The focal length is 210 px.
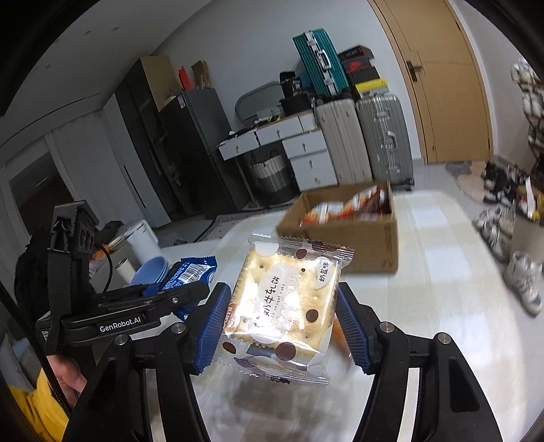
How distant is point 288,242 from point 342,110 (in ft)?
6.034

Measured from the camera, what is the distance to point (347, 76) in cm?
142.0

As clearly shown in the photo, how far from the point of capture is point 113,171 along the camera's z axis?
9.474 ft

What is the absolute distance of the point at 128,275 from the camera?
2.922 feet

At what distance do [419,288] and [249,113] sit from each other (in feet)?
8.484

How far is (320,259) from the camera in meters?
0.117

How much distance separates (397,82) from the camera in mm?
1552

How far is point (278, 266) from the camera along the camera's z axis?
0.379 feet

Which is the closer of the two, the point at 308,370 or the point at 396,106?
the point at 308,370

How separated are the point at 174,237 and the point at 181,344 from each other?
3077 mm

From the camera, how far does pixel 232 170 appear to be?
8.099ft

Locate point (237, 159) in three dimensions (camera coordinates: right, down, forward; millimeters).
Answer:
(-516, -887, 2310)

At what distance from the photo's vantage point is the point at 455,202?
1.451ft

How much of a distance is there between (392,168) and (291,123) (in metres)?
1.030

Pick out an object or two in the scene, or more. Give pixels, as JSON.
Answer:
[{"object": "clear cracker packet", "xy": [282, 306]}]

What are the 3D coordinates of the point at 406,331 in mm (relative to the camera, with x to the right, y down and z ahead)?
(191, 148, 254)

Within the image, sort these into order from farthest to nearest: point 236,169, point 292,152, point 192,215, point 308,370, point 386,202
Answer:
point 192,215 > point 236,169 > point 292,152 > point 386,202 > point 308,370

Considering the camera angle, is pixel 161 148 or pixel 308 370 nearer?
pixel 308 370
